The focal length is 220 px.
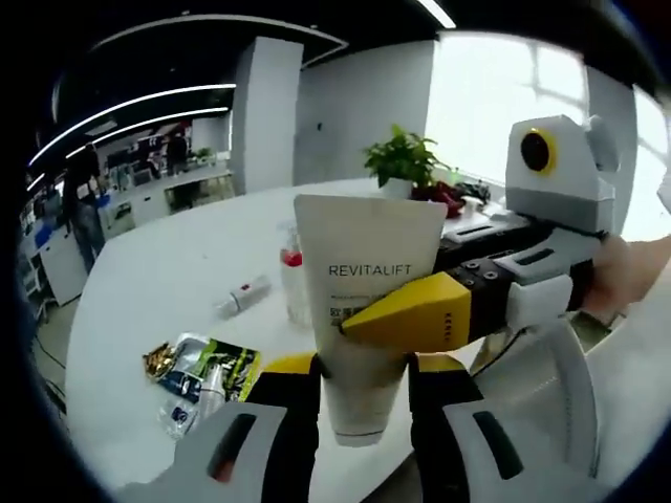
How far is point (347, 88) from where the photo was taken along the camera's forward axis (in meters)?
2.336

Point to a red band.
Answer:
[294,258]

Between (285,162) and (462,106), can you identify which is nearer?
(462,106)

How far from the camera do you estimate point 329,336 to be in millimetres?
91

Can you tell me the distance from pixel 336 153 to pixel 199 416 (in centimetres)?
315.5

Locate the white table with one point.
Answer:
(158, 284)

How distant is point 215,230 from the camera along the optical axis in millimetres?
632

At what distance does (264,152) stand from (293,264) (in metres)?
2.659

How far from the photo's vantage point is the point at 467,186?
1.301 meters

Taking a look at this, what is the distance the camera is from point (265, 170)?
246.7cm

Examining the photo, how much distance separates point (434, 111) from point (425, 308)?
8.205ft

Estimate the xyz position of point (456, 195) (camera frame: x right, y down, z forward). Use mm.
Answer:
(534, -338, 1075)

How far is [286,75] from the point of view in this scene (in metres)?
1.926

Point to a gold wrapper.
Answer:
[159, 362]

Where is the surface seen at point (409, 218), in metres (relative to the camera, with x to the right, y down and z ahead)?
(0.018, -0.014, 0.076)

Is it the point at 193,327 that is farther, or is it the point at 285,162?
the point at 285,162

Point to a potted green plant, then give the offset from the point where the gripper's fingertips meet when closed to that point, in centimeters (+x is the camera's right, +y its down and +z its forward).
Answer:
(401,159), offset (19.9, -49.2, 78.8)

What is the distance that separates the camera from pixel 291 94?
213.4 centimetres

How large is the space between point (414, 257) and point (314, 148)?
136.77 inches

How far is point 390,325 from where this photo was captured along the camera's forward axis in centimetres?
7.2

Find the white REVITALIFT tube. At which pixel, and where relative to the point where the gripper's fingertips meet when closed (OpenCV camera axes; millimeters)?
(362, 304), offset (5, -33, -40)

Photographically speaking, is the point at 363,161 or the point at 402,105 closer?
the point at 402,105
